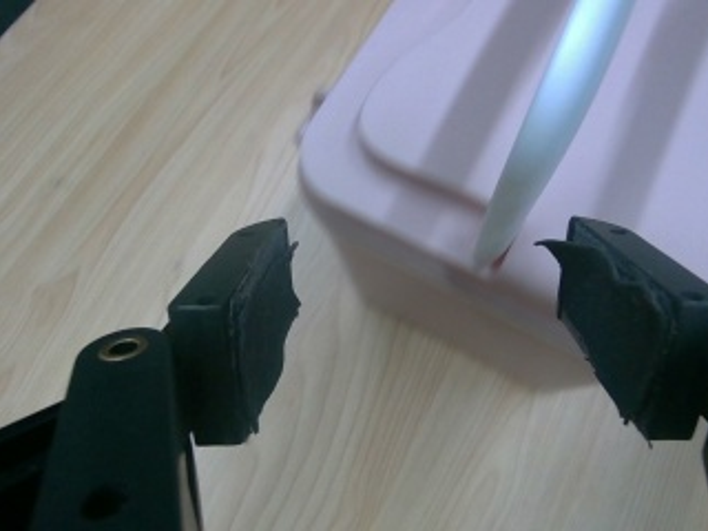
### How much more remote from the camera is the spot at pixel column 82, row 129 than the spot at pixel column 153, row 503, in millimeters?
317 mm

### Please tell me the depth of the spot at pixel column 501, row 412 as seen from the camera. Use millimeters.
268 mm

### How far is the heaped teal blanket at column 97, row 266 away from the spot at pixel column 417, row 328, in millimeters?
I can't spot any heaped teal blanket.

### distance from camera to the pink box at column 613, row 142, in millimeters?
170 mm

